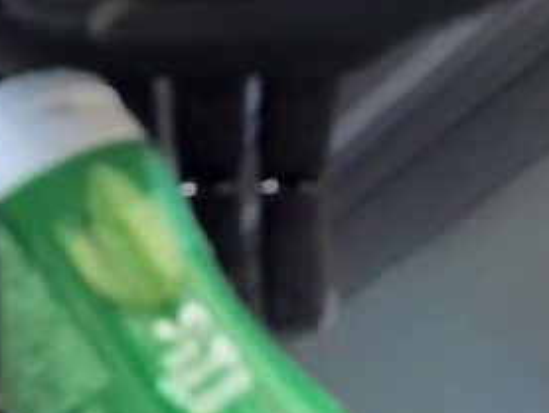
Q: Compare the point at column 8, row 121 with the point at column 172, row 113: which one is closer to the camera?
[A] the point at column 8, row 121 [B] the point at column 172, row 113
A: A
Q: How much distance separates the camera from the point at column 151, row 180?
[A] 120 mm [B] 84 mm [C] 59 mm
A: B
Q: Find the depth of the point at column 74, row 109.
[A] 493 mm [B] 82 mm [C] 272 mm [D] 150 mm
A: B
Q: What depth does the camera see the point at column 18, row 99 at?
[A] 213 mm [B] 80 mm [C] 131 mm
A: B
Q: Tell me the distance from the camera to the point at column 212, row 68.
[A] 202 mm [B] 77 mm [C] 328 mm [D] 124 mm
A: B
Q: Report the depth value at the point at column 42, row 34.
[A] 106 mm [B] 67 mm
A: B
